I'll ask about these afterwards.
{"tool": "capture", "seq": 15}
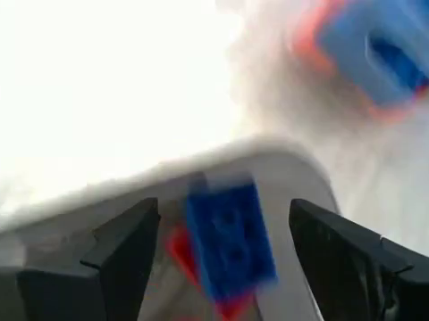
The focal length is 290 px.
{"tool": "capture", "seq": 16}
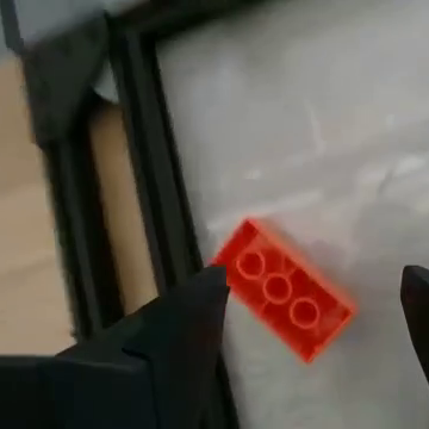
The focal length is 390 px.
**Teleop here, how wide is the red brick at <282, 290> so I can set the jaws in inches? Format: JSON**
{"estimate_in": 1.3}

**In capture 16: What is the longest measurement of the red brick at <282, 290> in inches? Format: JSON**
{"estimate_in": 2.5}

